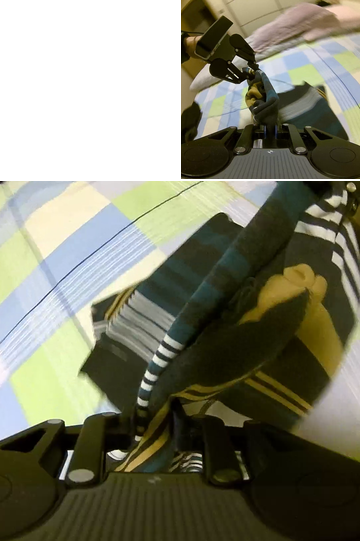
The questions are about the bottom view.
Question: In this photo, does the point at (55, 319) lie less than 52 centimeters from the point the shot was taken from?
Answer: Yes

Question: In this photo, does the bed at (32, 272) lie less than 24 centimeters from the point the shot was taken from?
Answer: No

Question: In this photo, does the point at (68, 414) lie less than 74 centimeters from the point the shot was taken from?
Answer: Yes

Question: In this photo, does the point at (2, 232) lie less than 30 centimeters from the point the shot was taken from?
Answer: No

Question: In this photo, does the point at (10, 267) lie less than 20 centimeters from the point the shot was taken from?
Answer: No

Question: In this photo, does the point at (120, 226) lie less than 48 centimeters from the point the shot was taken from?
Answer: Yes

